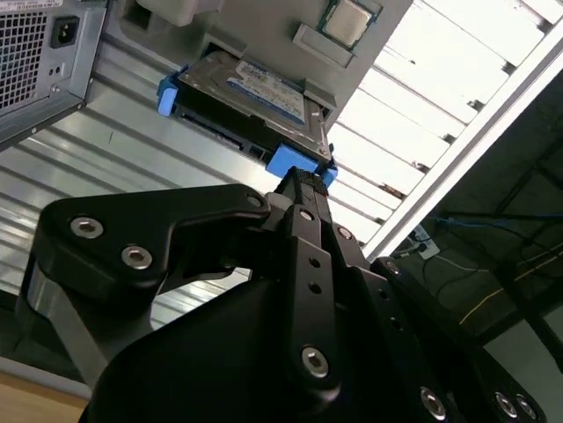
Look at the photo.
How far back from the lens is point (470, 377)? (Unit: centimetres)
8.3cm.
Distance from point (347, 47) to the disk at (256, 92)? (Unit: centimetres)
It's about 12.4cm.
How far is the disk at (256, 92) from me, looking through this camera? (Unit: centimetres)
Somewhere near 24.1cm.
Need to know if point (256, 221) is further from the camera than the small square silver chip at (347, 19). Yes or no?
No
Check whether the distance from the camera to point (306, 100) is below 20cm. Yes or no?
No
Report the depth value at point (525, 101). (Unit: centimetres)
I'd say 33.8cm.
